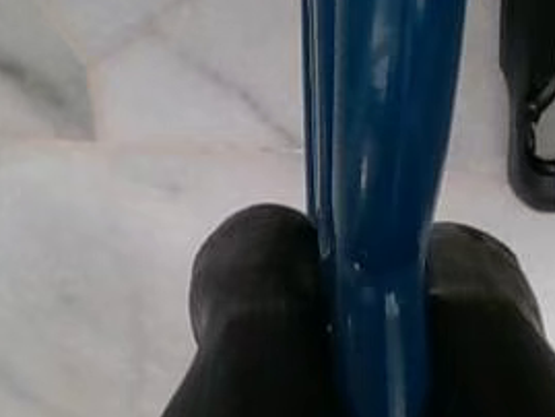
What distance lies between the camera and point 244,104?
2.074 ft

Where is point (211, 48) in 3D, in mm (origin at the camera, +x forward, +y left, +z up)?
(625, 48, 119)

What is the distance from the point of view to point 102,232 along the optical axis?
68.3 centimetres

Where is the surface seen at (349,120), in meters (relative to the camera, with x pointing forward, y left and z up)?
(0.062, -0.005, 0.006)

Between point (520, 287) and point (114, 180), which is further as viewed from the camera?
point (114, 180)

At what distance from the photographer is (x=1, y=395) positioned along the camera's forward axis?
0.745 m

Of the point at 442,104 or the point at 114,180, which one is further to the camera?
the point at 114,180

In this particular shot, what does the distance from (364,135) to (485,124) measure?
56.4cm

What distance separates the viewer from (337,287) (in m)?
0.068

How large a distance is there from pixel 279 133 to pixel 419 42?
22.64 inches

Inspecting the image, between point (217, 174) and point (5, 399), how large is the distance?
294mm

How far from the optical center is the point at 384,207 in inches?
2.48

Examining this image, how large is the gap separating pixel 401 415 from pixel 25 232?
0.668m

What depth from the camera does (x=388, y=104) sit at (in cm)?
6.1

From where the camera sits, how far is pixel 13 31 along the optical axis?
0.647 metres

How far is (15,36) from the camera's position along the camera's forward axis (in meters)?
0.648

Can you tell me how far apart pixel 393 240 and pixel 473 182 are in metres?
0.569

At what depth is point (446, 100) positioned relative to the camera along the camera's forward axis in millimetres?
62

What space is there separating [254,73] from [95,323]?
0.255 meters

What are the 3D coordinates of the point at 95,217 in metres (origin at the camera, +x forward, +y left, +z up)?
(0.680, 0.147, -0.008)
